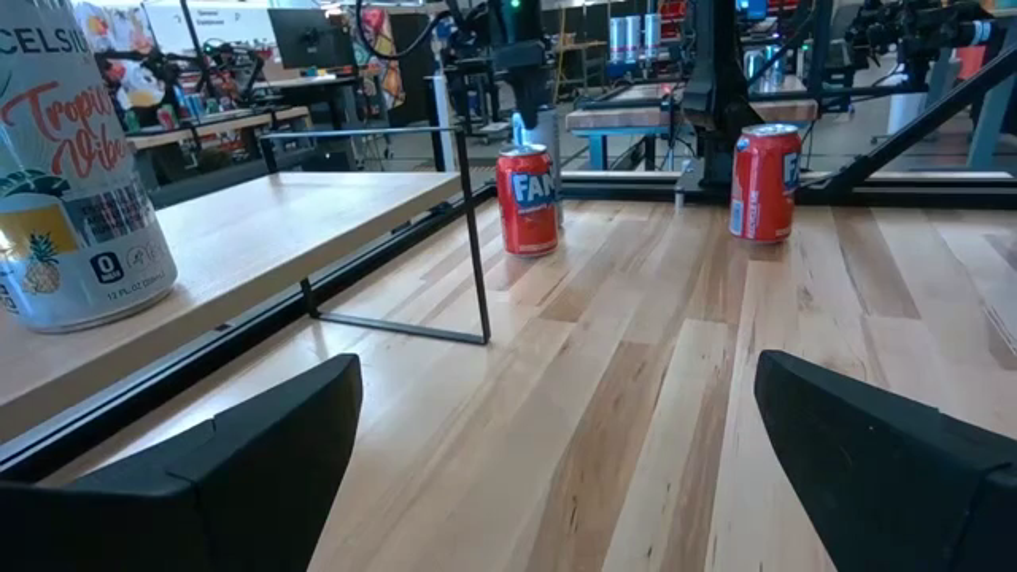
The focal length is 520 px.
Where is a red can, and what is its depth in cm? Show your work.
Location: (768, 150)
Opposite edges: (761, 240), (770, 124)
Size in pixels = sqrt((770 - 761)^2 + (240 - 124)^2) = 116 px
Physical size: about 12.3 cm
Depth = focal length * physical size / size in pixels = 520 * 12.3 / 116 = 55.1 cm
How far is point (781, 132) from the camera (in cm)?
53.1
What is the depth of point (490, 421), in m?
0.350
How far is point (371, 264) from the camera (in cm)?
63.2
